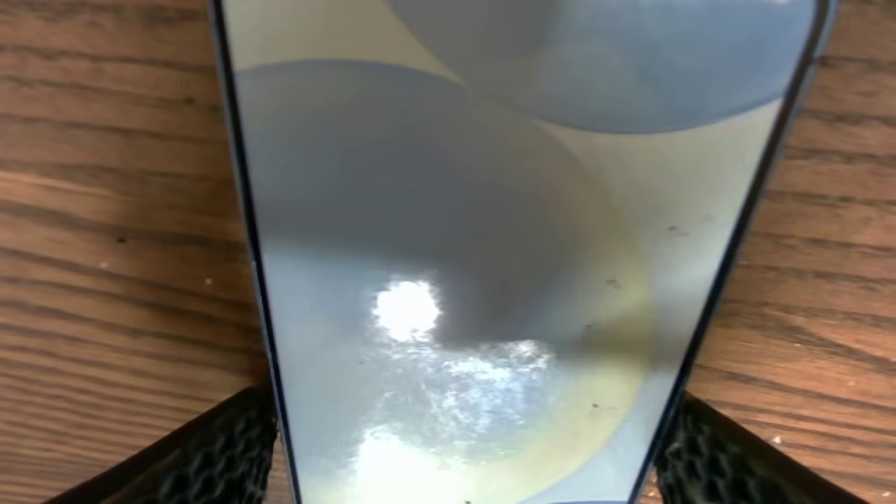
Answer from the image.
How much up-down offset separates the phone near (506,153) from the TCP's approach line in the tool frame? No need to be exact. Up: 2 in.
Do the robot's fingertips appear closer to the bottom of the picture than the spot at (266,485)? No.
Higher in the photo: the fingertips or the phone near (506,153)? The phone near (506,153).
